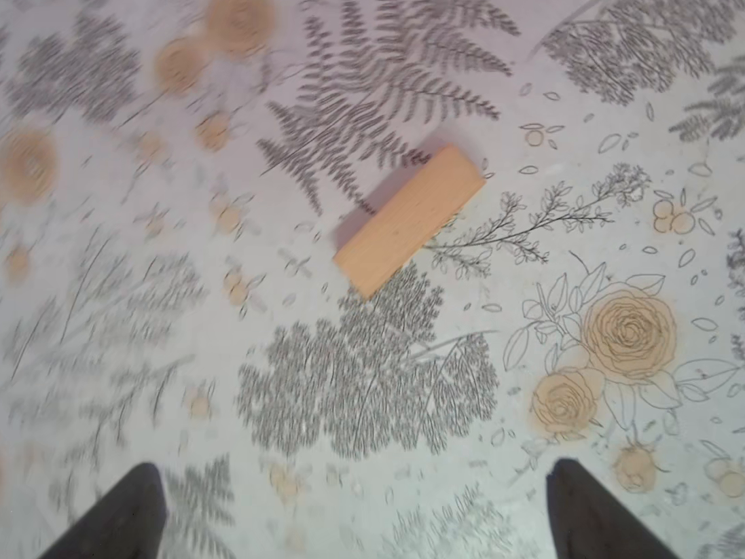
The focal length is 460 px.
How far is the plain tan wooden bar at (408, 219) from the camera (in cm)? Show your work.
Physical size ≈ 7.4 cm
Edges: (349, 279), (469, 159)
Size in the image = √((469 - 349)² + (279 - 159)²) = 170 px
Distance from the camera = focal length × physical size / size in the image = 460 × 7.4 / 170 = 20.0 cm
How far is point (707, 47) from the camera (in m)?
0.20
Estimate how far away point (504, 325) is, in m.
0.22
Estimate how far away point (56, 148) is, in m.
0.26
